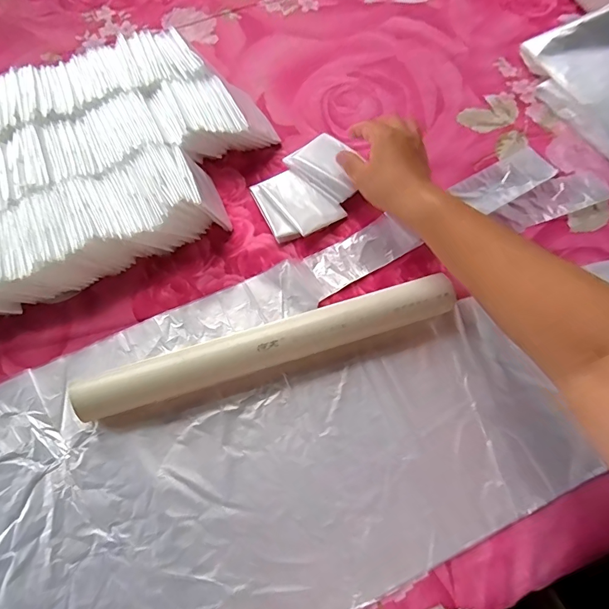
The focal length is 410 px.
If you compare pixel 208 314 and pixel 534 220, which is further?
pixel 534 220

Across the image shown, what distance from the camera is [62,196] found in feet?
1.297

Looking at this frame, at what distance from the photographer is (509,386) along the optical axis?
1.320 feet

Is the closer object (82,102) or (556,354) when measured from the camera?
(556,354)

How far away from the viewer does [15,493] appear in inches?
12.46

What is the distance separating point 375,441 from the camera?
365 millimetres

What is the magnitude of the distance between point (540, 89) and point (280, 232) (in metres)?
0.381

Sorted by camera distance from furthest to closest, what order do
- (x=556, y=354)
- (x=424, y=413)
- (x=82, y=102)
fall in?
(x=82, y=102)
(x=424, y=413)
(x=556, y=354)

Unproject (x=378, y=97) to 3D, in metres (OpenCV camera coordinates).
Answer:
(0.089, -0.255, 0.557)

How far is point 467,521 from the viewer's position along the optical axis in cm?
34.3

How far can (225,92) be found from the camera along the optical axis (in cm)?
47.9

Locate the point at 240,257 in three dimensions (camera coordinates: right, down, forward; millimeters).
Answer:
(-71, -48, 440)

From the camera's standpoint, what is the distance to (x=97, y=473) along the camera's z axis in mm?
327

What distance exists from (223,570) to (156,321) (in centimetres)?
23.4

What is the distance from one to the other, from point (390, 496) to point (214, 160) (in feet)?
1.345

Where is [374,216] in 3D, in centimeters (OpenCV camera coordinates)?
(7.3, -9.3, 47.2)

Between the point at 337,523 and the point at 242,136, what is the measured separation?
40.8cm

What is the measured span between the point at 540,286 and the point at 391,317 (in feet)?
0.381

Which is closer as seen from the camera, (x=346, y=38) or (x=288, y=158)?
(x=288, y=158)

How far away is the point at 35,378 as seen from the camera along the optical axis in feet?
1.187

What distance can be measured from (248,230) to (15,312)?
0.256 meters

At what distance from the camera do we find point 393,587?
31.7cm

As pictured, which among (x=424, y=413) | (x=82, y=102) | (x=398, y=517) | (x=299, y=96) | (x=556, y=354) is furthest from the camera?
(x=299, y=96)
